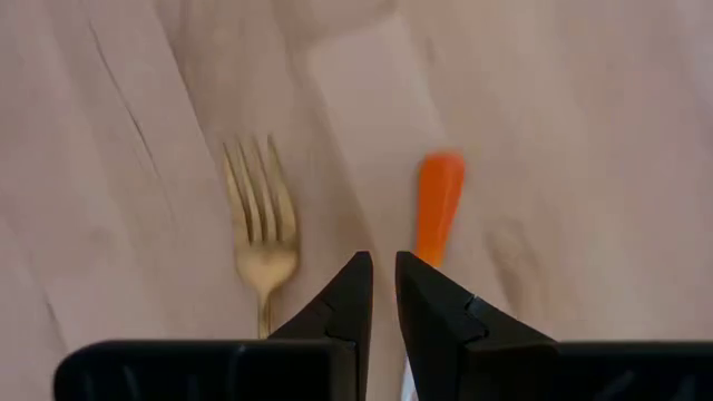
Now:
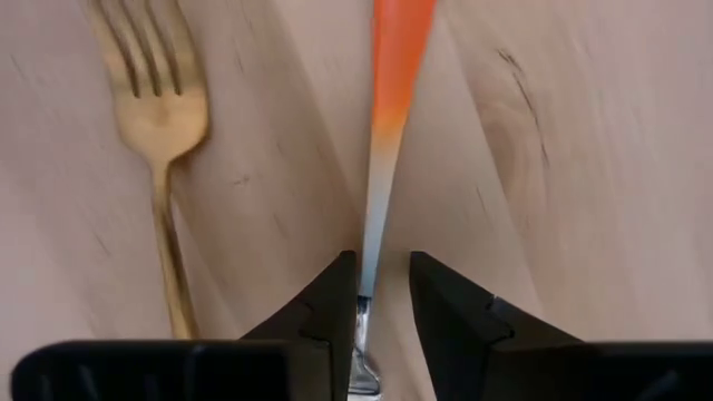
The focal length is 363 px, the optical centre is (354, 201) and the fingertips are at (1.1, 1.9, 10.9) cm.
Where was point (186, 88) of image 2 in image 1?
[285, 238]
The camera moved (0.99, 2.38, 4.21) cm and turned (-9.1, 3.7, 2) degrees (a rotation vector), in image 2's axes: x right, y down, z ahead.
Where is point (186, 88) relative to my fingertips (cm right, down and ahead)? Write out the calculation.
Match in image 1: (285, 238)
Lens distortion: small
Corrected for the turn = (285, 238) rotated by (9.1, -3.7, -2) degrees = (261, 183)
Parallax in y = 183 − 88 = 95 px
Pixels from centre = 183 − 201 = -18 px
Depth = (focal length × move down − pixels from centre × move ahead) / parallax = (363 × 2.38 − (-18) × 4.21) / 95 = (863.94 − (-75.78)) / 95 = 939.72 / 95 = 9.9 cm
Right of the camera = (x − centre x) × depth / focal length = (186 − 354) × 9.9 / 363 = -4.6 cm
Down from the camera = (y − centre y) × depth / focal length = (88 − 201) × 9.9 / 363 = -3.1 cm
From the fingertips = (right, down, depth) − fingertips = (-4.6, -3.1, 9.9) − (1.1, 1.9, 10.9) = (-5.7, -5.0, -1.0) cm
If I closed now, would that point be between the fingertips? no
